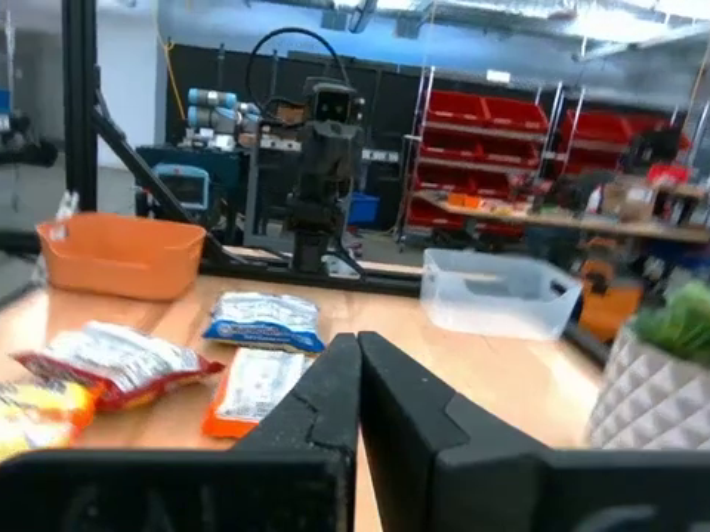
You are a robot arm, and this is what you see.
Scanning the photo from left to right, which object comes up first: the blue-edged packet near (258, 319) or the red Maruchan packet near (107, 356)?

The red Maruchan packet.

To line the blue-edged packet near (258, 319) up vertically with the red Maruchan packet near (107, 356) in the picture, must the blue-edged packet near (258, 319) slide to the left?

Yes.

